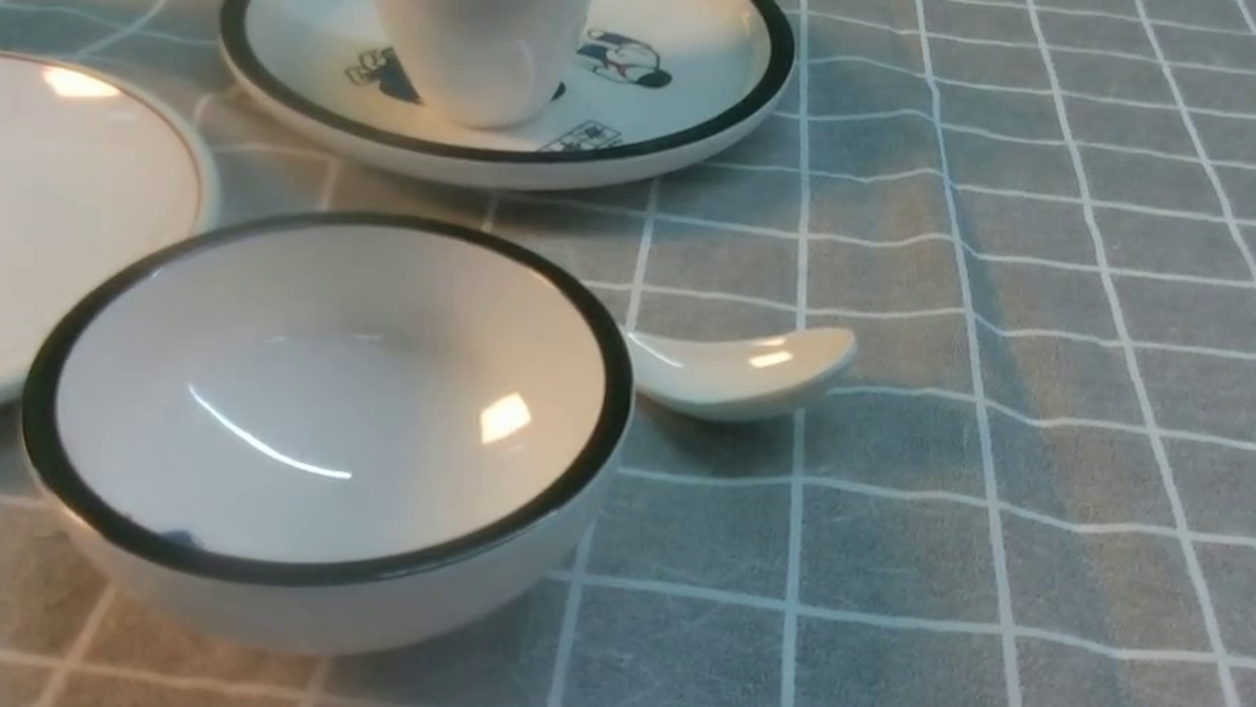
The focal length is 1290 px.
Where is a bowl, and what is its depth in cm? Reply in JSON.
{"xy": [330, 392], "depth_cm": 28.7}
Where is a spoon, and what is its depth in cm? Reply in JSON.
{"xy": [724, 380], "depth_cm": 31.9}
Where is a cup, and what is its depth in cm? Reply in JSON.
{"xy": [483, 6], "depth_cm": 37.9}
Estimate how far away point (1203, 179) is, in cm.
44.5
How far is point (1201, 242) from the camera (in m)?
0.417
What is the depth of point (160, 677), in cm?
25.9
